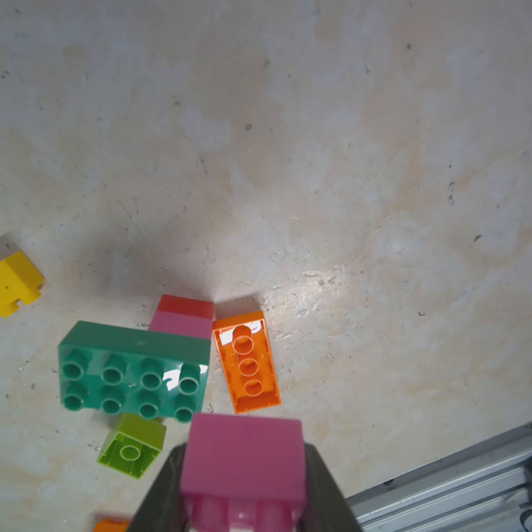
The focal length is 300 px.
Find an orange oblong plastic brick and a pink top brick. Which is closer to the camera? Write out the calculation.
Orange oblong plastic brick: at (241, 336), depth ~ 18.0 cm
Pink top brick: at (244, 461), depth ~ 7.5 cm
Compare the depths: 7.5 < 18.0
Answer: pink top brick
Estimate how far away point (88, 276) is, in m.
0.176
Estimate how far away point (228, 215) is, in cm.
16.7
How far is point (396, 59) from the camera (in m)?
0.143
